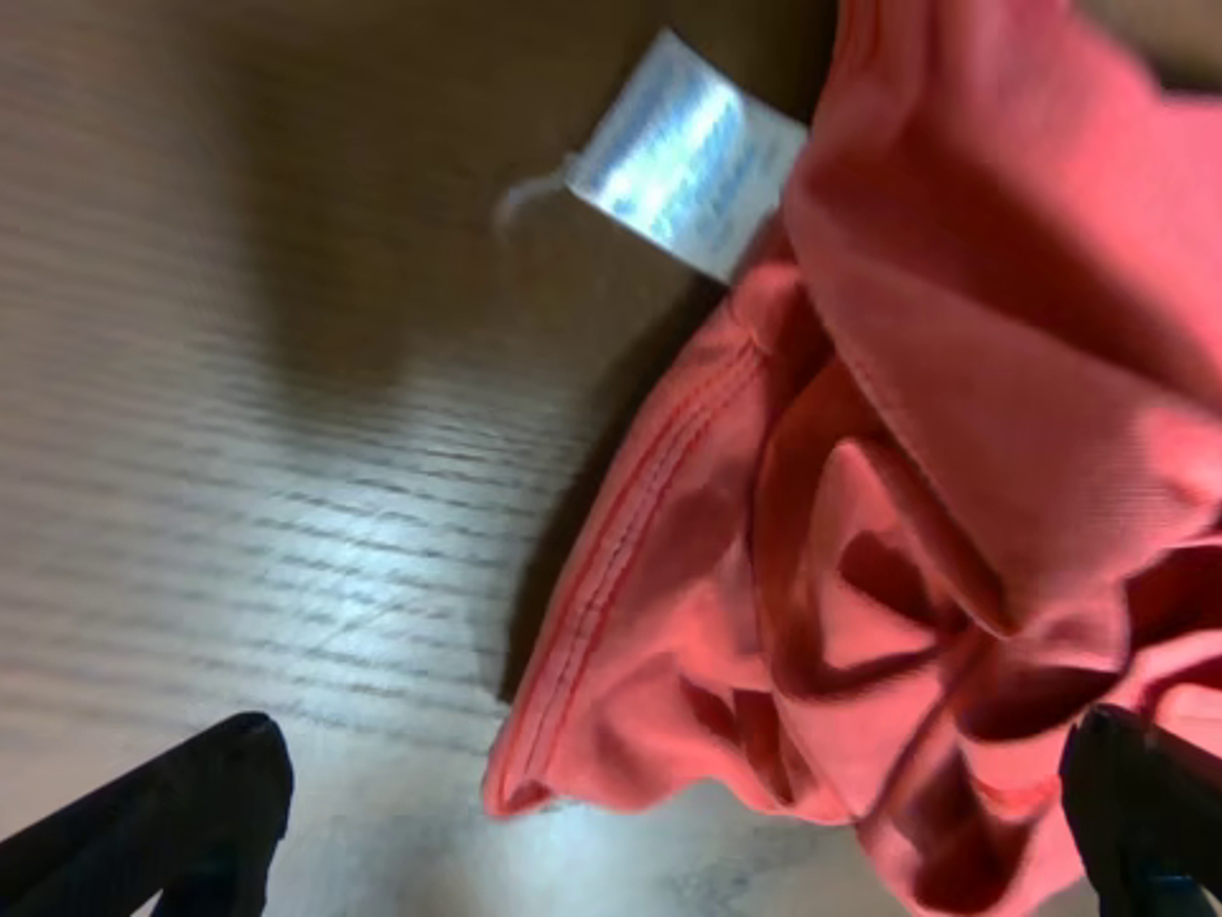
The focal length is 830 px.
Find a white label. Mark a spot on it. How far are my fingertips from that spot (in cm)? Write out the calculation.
Where the fingertips would meet: at (671, 753), depth ~ 9.5 cm
White label: at (691, 151), depth ~ 15.7 cm
Forward = object depth - fingertip depth = 15.7 - 9.5 = 6.2 cm
Right of the fingertips ~ 0.3 cm
Down from the fingertips ~ -9.2 cm
Total distance = sqrt(forward**2 + right**2 + down**2) = sqrt(6.2**2 + 0.3**2 + (-9.2)**2) = 11.1 cm
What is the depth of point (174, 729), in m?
0.17
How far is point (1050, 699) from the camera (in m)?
0.14
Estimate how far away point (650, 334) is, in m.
0.17
